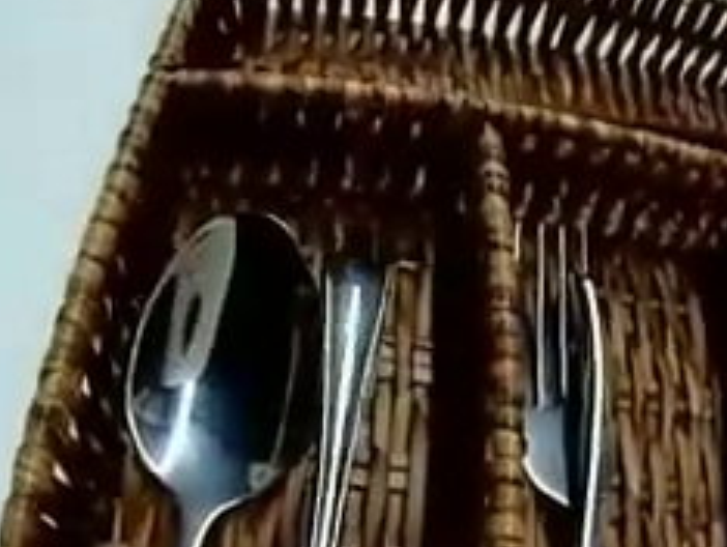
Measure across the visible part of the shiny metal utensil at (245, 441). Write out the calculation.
Physical size ≈ 3.9 cm
Edges: (135, 441), (306, 441)
Size in pixels = 306 - 135 = 171 px
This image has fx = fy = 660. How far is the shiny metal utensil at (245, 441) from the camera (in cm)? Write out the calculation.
Depth = focal length * physical size / size in pixels = 660 * 3.9 / 171 = 15.1 cm
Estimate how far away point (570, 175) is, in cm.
15.4
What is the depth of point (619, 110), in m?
0.21
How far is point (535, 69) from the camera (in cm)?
21.4
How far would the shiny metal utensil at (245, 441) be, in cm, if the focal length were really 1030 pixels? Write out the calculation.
Depth = focal length * physical size / size in pixels = 1030 * 3.9 / 171 = 23.5 cm
